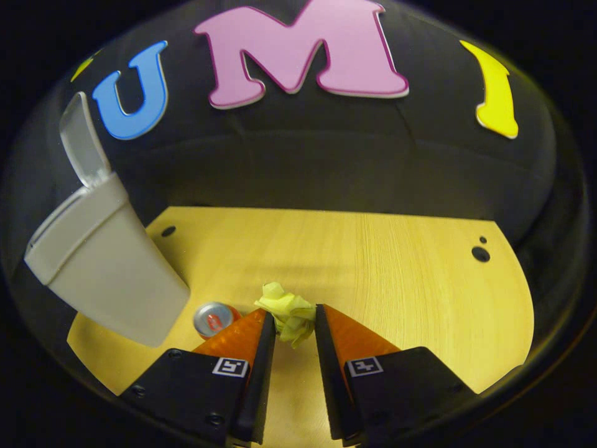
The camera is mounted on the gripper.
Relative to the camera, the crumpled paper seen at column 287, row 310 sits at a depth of 129 millimeters.
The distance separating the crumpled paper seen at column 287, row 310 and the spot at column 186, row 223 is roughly 506 millimeters.
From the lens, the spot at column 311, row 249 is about 402 millimeters away.
